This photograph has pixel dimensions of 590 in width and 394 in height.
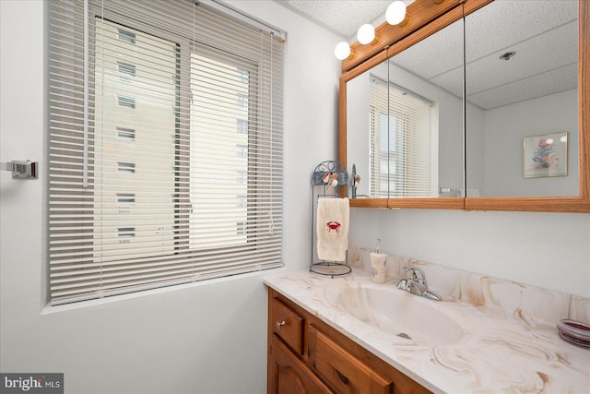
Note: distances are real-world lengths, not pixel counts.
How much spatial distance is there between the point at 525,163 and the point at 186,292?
1.35 meters

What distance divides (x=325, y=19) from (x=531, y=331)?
170 centimetres

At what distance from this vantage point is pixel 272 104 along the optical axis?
130cm

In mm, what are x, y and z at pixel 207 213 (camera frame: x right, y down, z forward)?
(-413, 79, 1121)

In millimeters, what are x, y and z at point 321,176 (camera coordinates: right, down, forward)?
(150, -116, 1354)

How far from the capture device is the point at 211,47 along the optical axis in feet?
3.79

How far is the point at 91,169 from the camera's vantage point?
0.90 metres

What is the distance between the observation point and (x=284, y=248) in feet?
4.39

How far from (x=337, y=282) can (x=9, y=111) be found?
1.38 m

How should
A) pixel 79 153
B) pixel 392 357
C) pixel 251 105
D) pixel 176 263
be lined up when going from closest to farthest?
pixel 392 357 < pixel 79 153 < pixel 176 263 < pixel 251 105

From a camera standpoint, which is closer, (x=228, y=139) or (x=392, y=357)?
(x=392, y=357)

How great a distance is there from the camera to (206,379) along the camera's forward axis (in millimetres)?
1092

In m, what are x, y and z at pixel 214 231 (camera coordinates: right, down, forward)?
(-0.39, 0.16, 1.14)

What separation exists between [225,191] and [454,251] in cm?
108

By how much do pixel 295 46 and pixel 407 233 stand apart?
1.19m

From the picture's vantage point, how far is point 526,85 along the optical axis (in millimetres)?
771

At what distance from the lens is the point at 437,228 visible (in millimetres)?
1087

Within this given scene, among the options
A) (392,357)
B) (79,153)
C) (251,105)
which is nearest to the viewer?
(392,357)

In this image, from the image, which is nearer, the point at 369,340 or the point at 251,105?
the point at 369,340

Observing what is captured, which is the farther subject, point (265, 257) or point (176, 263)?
point (265, 257)

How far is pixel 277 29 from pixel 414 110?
86 cm

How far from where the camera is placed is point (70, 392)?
2.75 feet

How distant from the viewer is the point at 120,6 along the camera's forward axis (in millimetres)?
948
